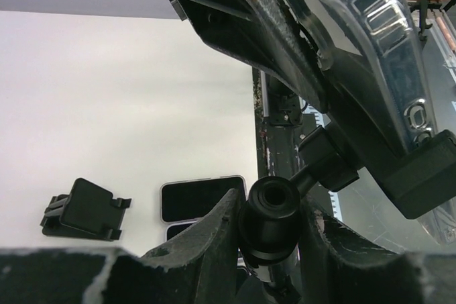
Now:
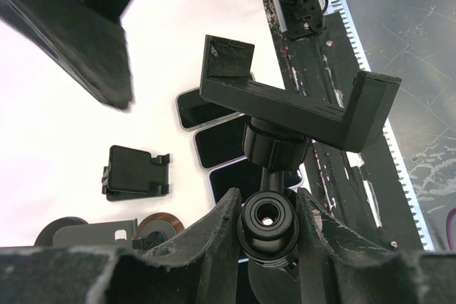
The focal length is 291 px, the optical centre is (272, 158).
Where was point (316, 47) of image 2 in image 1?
[291, 137]
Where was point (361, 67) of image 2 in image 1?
hidden
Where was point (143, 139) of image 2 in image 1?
[106, 177]
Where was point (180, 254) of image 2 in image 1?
on the gripper
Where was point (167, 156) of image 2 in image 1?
[129, 200]
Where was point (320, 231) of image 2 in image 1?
on the gripper
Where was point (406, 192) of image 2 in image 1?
hidden
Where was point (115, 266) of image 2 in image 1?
on the gripper
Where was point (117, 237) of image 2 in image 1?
hidden
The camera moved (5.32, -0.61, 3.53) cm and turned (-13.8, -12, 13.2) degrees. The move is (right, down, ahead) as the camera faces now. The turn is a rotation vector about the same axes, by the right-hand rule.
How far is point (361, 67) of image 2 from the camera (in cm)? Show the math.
Same point in image 1: hidden, so can't triangulate
Depth by eye ≈ 49.5 cm
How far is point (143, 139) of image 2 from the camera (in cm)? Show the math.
Same point in image 1: (106, 177)
Lens distortion: small
With the camera's turn undone = (106, 177) rotated by (13.8, 12, -13.2) degrees = (179, 136)
Parallax in x = 179 - 143 = 36 px
Pixels from centre = 179 - 272 = -93 px
Depth = (focal length * move right - pixels from centre * move ahead) / parallax = (291 * 5.32 - (-93) * 3.53) / 36 = (1548.12 - (-328.29)) / 36 = 1876.41 / 36 = 52.1 cm
